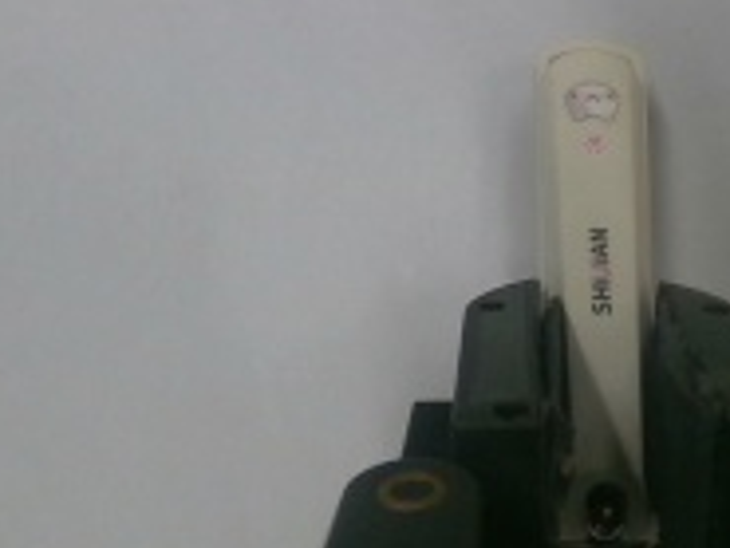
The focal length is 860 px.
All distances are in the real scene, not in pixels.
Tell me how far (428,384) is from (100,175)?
0.189 feet

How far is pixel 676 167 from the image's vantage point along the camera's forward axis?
121 mm

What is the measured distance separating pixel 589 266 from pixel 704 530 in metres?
0.031

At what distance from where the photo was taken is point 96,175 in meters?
0.134

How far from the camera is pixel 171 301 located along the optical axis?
12.5 cm

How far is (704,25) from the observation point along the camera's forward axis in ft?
0.422

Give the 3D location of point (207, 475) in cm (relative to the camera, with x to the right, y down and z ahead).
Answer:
(-2.0, 2.6, 11.6)

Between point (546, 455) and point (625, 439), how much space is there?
1.5cm

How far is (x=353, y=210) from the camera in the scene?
0.414 feet

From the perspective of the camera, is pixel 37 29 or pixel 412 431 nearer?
pixel 412 431

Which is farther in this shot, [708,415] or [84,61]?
[84,61]

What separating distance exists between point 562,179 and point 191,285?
2.29 inches

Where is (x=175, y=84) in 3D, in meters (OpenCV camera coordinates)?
(-0.028, -0.028, 0.137)

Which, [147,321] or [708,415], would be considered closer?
[708,415]

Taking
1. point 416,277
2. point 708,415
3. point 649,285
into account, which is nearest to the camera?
point 708,415

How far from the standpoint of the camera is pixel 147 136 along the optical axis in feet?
0.442

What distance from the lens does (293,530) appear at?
11.2cm

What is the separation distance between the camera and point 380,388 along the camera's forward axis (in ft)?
0.382

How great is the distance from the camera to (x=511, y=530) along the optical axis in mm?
72

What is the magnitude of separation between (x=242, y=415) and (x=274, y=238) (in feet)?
0.084

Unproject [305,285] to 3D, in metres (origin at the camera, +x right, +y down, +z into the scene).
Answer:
(-0.008, 0.002, 0.123)

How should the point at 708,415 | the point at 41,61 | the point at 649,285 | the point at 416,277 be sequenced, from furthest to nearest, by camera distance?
the point at 41,61, the point at 416,277, the point at 649,285, the point at 708,415
